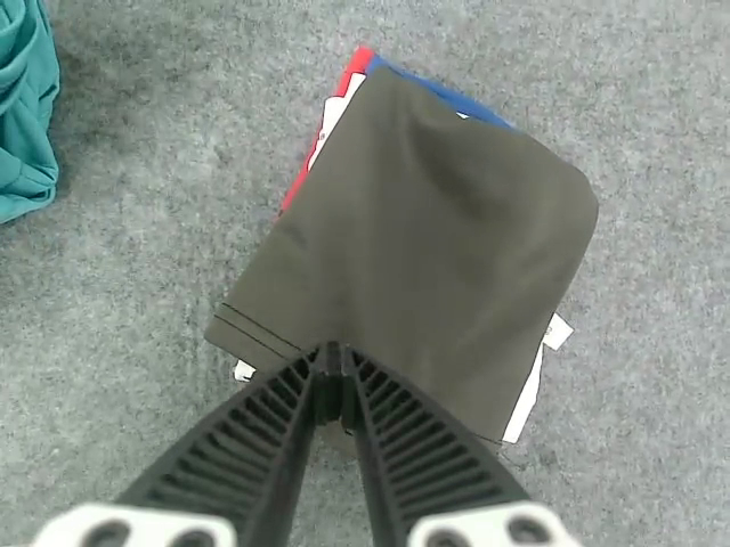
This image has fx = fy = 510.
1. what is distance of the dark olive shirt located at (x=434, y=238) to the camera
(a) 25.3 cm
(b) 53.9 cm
(a)
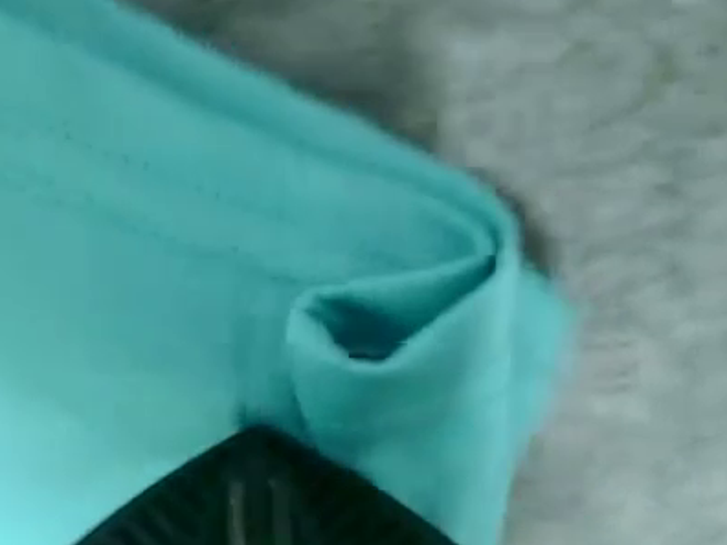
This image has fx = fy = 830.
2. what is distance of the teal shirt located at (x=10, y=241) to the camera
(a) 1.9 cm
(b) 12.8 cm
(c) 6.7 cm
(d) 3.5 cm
(b)
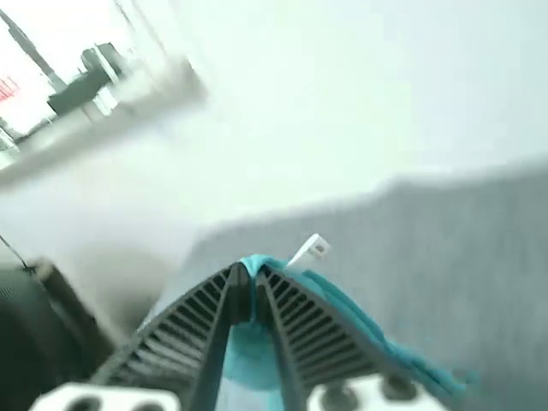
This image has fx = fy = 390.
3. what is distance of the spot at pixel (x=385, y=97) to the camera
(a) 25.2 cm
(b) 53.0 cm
(b)
